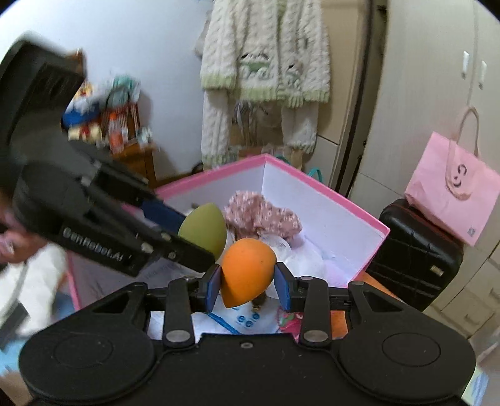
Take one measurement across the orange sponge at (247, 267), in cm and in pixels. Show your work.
Real size ≈ 4.5 cm
Opposite edges: (242, 304), (252, 238)
Size in pixels = √((252 - 242)² + (304 - 238)²) = 67 px
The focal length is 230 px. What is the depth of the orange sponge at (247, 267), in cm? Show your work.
Distance = focal length · real size / size in pixels = 230 · 4.5 / 67 = 15.4 cm
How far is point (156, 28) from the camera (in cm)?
90.0
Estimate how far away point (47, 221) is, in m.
0.077
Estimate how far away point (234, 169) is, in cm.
30.7
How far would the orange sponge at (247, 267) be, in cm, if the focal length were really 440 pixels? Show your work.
Distance = focal length · real size / size in pixels = 440 · 4.5 / 67 = 29.6 cm
